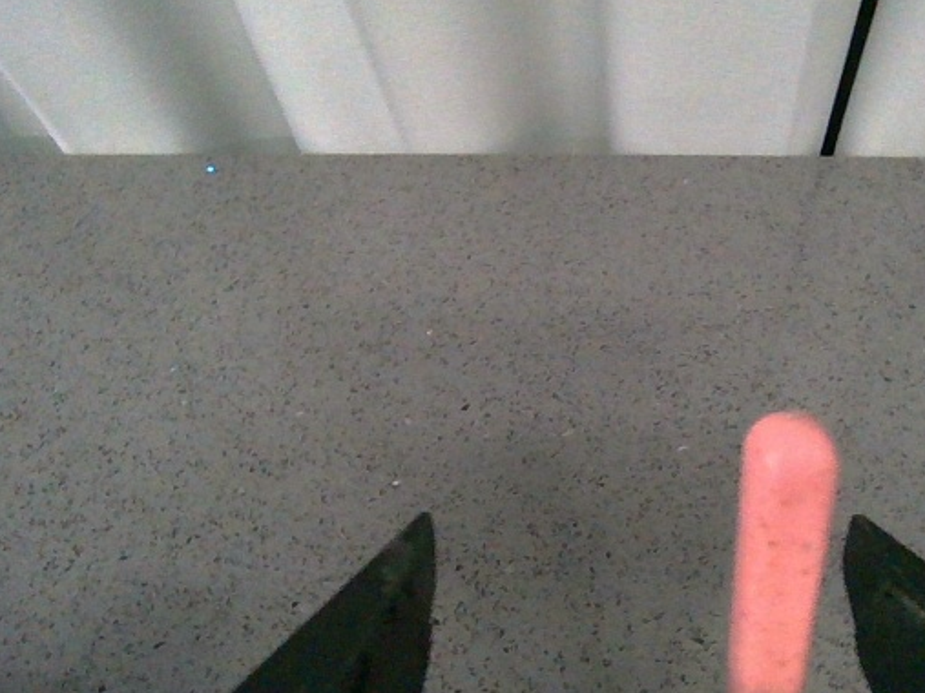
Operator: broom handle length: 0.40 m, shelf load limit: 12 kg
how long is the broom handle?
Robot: 0.40 m
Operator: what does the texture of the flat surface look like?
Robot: it's covered in fine dark speckles with a few lighter flecks.
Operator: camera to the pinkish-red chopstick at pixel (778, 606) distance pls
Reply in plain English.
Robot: Roughly 0.062 meters from the viewpoint.
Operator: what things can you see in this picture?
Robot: pinkish-red rod, dark gripper fingers, speckled grey surface, white ridged backdrop, thin black strip
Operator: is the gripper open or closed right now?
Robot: open
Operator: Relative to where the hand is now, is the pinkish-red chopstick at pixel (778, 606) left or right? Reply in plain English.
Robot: right
